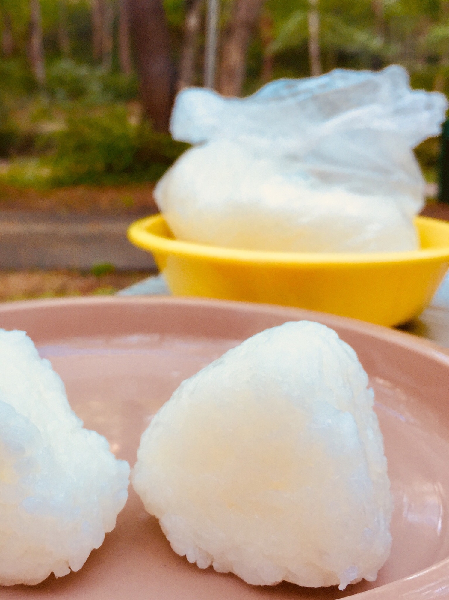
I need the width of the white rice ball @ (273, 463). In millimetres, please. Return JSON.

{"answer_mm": 75}

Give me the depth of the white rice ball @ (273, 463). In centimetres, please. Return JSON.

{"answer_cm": 22.8}

